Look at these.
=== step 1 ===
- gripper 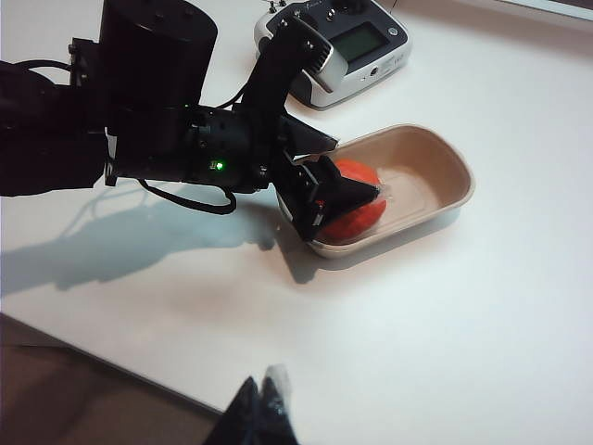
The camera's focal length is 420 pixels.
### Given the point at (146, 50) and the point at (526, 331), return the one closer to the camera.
the point at (146, 50)

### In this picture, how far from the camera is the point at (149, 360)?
approx. 35.2 cm

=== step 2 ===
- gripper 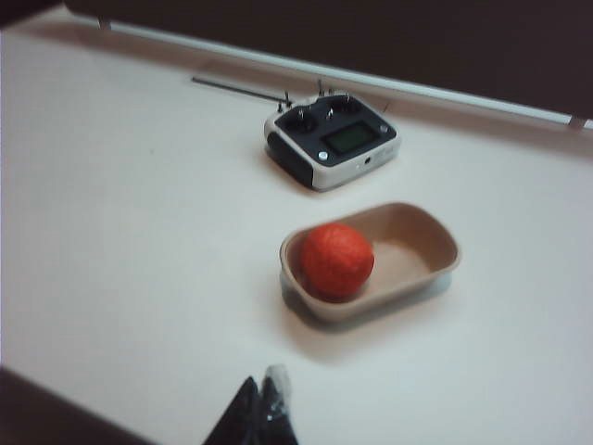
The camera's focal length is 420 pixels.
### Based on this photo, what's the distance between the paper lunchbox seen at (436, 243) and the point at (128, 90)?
approx. 61.5 cm

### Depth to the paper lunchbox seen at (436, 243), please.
approx. 47.4 cm

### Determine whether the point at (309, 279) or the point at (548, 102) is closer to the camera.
the point at (309, 279)

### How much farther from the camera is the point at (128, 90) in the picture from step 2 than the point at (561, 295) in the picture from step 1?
37.8 cm

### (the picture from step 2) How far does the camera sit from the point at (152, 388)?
approx. 37.6 cm

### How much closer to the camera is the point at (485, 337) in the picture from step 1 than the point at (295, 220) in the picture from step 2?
16.7 cm

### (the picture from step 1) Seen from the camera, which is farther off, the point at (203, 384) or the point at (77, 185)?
the point at (203, 384)

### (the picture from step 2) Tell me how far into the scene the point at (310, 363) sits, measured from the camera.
approx. 39.8 cm

